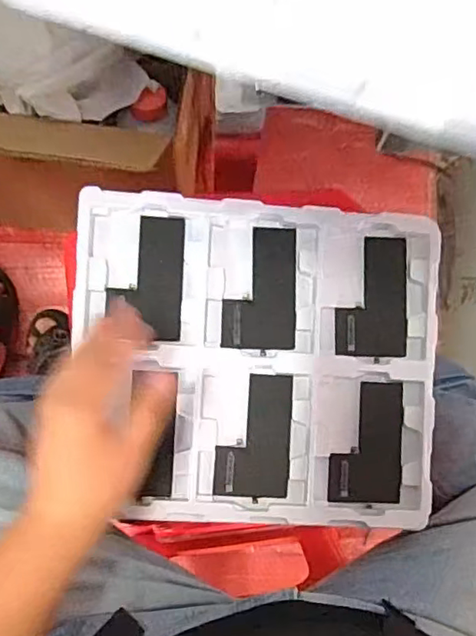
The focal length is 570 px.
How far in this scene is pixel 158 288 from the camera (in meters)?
0.52

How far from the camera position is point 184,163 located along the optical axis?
30.89 inches

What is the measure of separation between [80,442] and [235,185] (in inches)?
13.13

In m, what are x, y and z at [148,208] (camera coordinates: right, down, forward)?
(-0.076, -0.086, 0.531)

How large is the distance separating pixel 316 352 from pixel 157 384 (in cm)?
18.7

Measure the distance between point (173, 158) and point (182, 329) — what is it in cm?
34.8

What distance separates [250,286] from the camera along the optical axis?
1.717 feet

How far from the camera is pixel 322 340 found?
0.51 m

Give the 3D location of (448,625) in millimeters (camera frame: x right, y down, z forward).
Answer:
(167, 243, 399)

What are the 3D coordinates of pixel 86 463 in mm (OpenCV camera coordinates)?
(-91, 90, 333)

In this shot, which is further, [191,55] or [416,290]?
[416,290]

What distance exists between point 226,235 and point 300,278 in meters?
0.08

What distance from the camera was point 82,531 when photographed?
1.065 feet

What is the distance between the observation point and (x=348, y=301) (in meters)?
0.52

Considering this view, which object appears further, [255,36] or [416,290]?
[416,290]

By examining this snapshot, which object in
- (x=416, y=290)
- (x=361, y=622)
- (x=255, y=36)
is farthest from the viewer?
(x=416, y=290)

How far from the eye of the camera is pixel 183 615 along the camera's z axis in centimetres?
38.5

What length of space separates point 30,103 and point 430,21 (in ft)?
1.94

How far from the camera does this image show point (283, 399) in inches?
19.64

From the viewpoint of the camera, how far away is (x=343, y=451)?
49.0 centimetres

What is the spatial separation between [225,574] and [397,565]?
527mm

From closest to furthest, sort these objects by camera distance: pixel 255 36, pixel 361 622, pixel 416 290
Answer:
pixel 255 36, pixel 361 622, pixel 416 290
